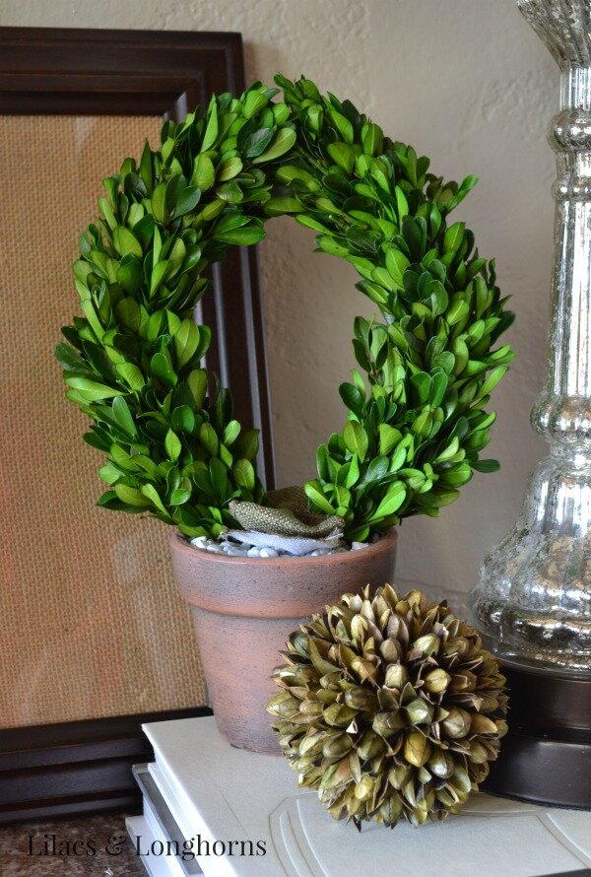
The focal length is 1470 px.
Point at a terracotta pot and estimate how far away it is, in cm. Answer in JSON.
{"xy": [262, 621], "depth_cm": 82.4}
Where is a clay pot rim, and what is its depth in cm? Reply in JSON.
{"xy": [285, 559], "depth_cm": 80.8}
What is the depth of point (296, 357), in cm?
102.5
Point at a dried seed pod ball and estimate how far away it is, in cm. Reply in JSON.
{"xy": [389, 708], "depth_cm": 73.1}
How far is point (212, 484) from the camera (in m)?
0.832
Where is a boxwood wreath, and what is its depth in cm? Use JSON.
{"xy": [352, 225], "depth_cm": 87.9}
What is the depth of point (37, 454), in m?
0.931
